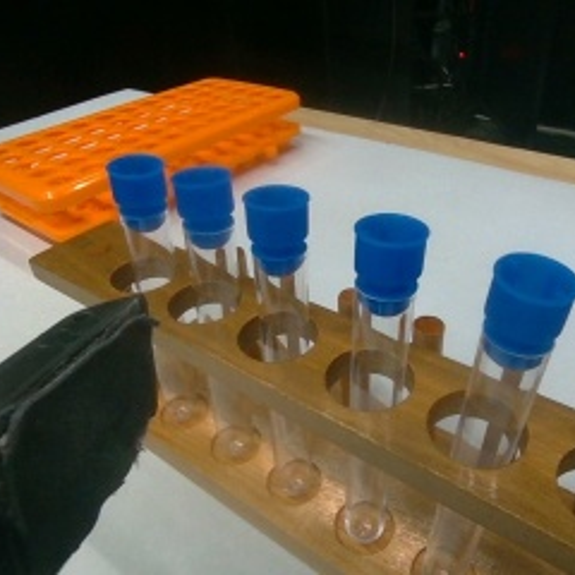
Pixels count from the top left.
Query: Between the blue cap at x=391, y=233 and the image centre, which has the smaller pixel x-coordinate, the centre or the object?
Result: The centre.
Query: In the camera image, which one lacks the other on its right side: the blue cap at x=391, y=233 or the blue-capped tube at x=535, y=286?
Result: The blue-capped tube.
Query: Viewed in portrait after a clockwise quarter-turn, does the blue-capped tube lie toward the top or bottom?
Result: Bottom.
